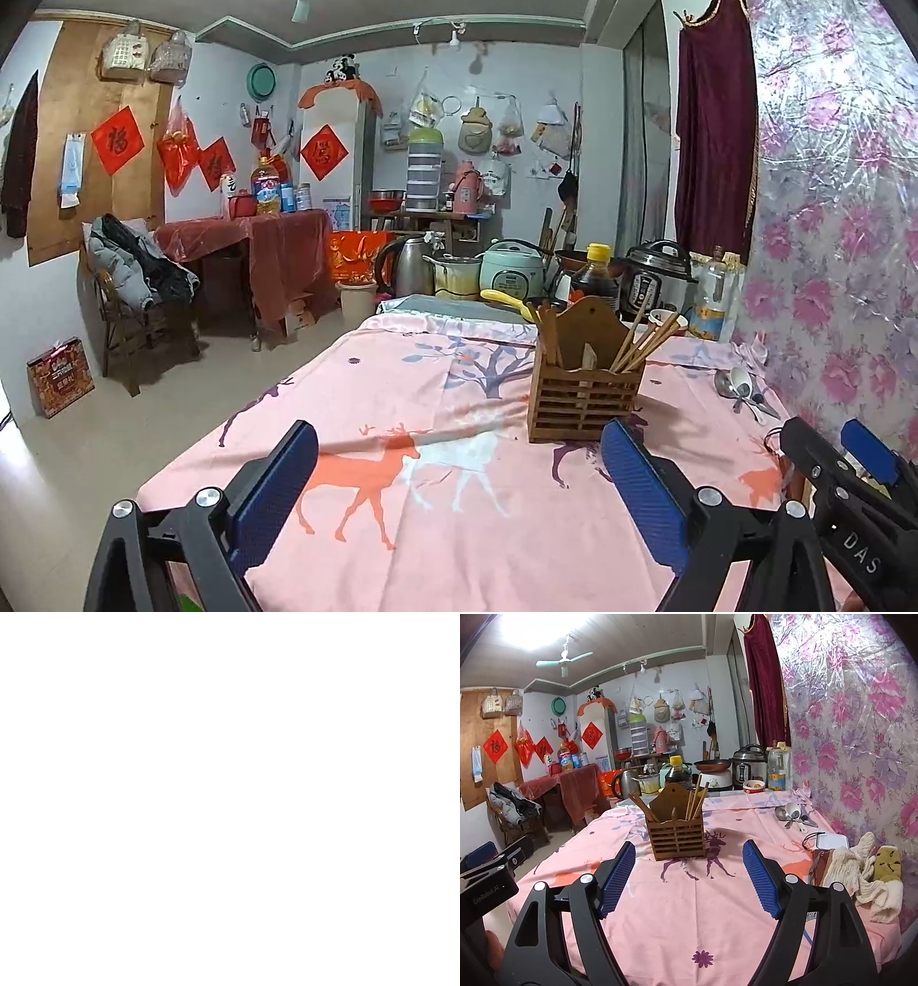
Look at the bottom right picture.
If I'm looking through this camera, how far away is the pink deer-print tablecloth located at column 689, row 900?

Roughly 31.7cm.

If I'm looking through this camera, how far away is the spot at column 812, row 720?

Roughly 51.5cm.

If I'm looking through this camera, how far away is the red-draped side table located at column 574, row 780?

Roughly 170.2cm.

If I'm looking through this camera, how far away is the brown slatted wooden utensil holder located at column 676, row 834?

Roughly 44.7cm.

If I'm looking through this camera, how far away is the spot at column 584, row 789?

Roughly 188.3cm.

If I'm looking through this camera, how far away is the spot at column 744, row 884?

Roughly 33.1cm.

